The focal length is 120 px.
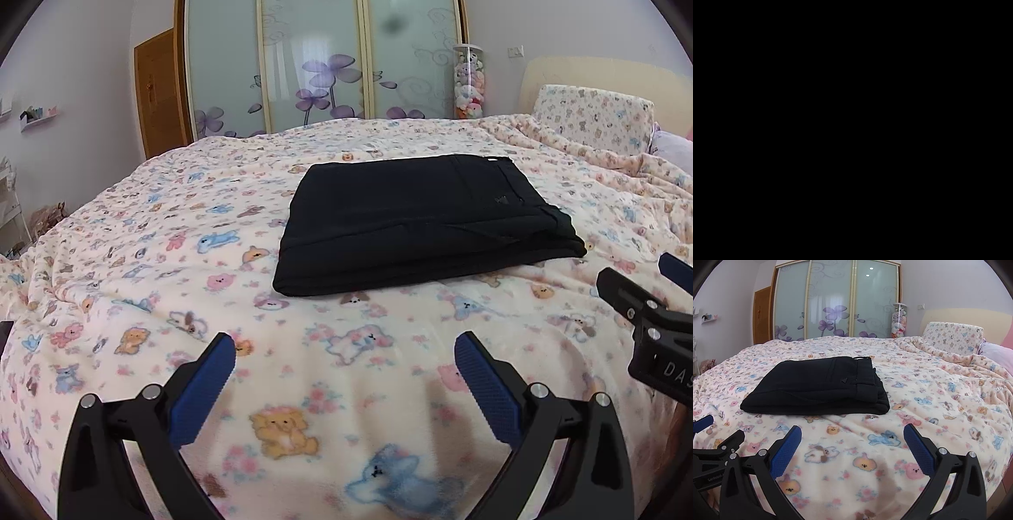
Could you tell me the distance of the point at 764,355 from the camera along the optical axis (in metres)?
0.670

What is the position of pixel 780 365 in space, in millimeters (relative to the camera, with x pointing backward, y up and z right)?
(-344, 79, -235)

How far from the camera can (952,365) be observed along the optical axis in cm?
44.8

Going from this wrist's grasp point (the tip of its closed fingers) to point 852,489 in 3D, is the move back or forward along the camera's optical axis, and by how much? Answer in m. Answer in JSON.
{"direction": "back", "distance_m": 0.033}

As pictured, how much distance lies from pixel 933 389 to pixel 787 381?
40.2cm

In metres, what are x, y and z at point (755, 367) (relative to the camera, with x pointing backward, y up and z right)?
(-0.449, 0.106, -0.473)

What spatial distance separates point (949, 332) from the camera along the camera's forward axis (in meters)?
0.652

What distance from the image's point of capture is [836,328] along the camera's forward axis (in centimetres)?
202.1

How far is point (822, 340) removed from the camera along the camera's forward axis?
3.767 ft

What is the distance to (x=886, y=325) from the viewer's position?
203.6 cm

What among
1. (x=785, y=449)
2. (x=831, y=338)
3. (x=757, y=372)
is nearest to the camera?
(x=785, y=449)

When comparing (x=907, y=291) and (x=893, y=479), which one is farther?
(x=907, y=291)

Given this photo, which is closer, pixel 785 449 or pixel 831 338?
pixel 785 449

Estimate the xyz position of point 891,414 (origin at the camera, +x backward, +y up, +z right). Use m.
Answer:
(-0.215, -0.046, 0.071)

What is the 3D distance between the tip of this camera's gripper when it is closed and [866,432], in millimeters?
69

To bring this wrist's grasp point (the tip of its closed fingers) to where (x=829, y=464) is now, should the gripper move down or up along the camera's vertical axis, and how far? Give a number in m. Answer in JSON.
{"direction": "down", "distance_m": 0.050}

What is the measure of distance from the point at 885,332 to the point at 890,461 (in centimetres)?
236.9

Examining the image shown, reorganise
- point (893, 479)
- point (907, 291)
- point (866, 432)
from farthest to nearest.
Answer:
point (907, 291) → point (866, 432) → point (893, 479)

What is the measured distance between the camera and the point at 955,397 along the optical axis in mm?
266

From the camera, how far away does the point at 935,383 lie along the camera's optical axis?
0.328 meters

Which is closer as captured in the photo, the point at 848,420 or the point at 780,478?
the point at 780,478

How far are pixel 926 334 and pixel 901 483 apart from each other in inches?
48.55

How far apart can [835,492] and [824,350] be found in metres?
0.746

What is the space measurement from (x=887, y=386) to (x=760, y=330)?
3.524m

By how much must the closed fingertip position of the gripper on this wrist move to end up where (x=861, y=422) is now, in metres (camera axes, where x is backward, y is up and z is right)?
(-0.072, -0.018, 0.015)

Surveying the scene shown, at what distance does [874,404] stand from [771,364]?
0.520 meters

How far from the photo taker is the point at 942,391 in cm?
29.2
